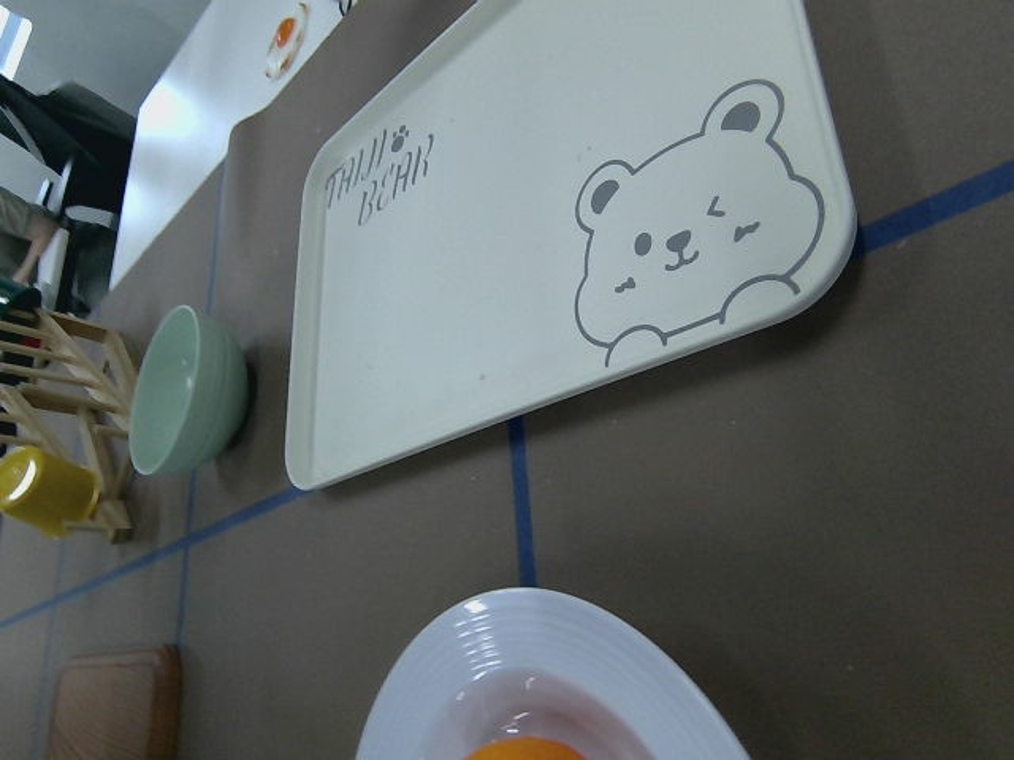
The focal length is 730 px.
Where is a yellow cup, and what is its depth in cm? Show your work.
Position in the image: (48, 491)
Edges: (30, 523), (58, 458)
Span in the image = √((58 − 30)² + (523 − 458)²) = 71 px
Actual span ≈ 6.5 cm
Distance from the camera = focal length × actual span ÷ span in the image = 730 × 6.5 ÷ 71 = 66.8 cm
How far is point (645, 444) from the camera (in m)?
0.30
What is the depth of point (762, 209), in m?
0.28
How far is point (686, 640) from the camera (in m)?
0.26
